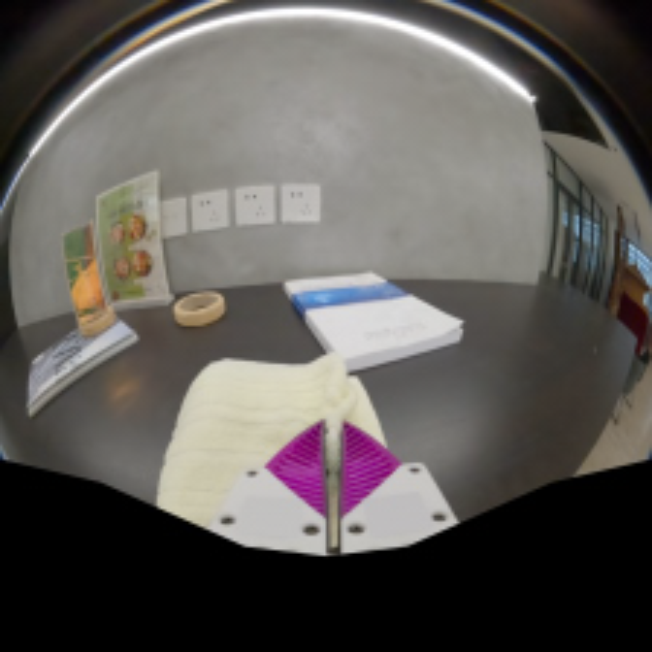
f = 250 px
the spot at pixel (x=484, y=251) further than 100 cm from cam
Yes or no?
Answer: No.
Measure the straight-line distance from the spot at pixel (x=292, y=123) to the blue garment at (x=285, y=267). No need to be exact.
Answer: I can't find the blue garment in this picture.
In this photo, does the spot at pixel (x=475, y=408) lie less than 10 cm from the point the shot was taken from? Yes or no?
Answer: No.
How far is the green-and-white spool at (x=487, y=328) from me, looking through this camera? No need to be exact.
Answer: I don't see a green-and-white spool.
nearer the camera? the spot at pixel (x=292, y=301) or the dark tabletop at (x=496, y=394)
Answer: The dark tabletop at (x=496, y=394).
